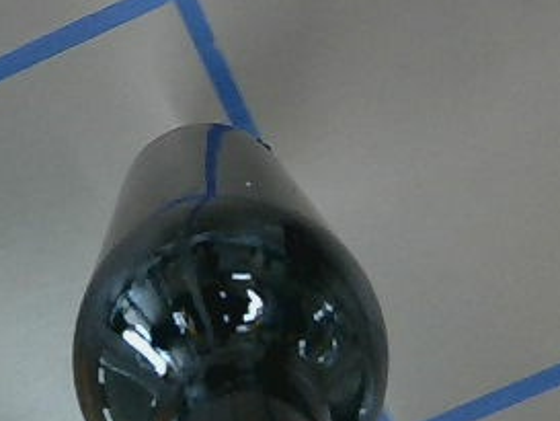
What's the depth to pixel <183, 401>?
The camera sees pixel <183, 401> at a depth of 0.178 m.
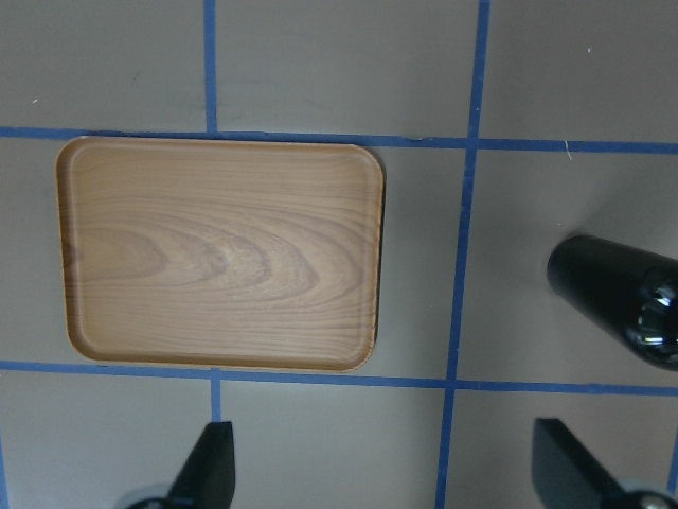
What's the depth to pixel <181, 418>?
The camera sees pixel <181, 418> at a depth of 0.513 m.
